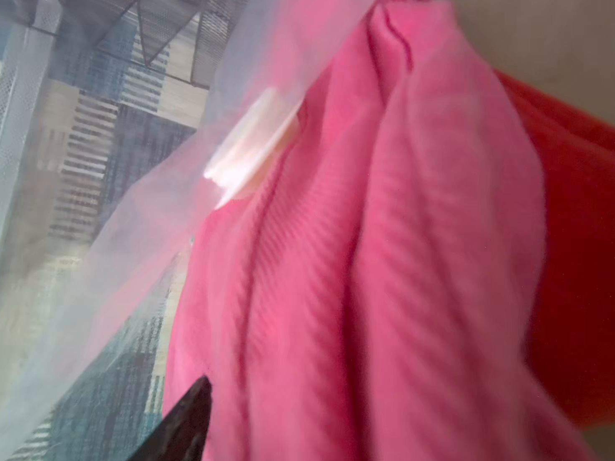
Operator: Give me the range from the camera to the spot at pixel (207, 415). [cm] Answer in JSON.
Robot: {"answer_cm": 8.2}
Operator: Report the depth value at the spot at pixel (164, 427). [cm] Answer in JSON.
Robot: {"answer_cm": 6.8}
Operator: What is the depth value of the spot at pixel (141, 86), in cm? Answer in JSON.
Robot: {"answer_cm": 52.2}
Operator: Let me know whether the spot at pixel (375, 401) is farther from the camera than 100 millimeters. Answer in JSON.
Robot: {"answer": false}
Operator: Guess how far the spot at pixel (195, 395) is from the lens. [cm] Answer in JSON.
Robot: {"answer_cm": 7.9}
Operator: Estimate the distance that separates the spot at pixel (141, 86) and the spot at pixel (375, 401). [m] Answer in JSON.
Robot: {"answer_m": 0.634}
